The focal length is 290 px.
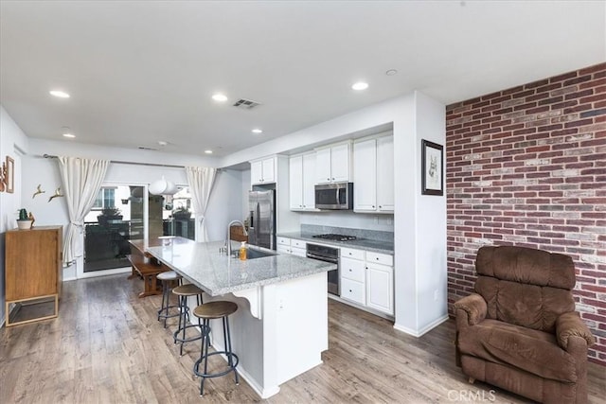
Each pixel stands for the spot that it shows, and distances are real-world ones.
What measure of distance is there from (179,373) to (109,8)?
2749 mm

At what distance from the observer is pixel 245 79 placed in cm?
281

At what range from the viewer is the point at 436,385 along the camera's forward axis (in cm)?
229

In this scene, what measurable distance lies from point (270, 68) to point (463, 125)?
239cm

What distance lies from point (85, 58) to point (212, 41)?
1.12m

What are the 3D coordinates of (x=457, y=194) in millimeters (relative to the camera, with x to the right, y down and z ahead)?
(1876, -92, 3518)

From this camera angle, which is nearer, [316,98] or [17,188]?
[316,98]

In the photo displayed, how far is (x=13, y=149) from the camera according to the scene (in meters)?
4.23

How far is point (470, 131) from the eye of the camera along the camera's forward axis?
11.2 feet

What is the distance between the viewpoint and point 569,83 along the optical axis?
2699 mm

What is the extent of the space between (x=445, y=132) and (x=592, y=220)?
166cm

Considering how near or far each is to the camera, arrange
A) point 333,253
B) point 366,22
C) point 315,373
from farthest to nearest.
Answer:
point 333,253 > point 315,373 > point 366,22

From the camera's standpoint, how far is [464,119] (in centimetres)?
346

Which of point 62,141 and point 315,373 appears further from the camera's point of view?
point 62,141

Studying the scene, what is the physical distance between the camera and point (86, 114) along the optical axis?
12.4ft

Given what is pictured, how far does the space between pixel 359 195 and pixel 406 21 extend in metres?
2.50

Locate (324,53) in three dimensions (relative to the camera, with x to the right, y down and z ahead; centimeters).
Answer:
(17, -120, 234)

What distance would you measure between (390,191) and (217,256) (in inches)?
88.8

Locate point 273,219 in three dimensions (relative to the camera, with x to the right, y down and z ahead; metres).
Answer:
(-0.55, 0.33, 5.35)

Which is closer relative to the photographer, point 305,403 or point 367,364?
point 305,403

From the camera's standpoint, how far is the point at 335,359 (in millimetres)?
2672

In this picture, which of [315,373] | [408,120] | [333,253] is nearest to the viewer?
[315,373]

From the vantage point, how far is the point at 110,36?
6.76 feet
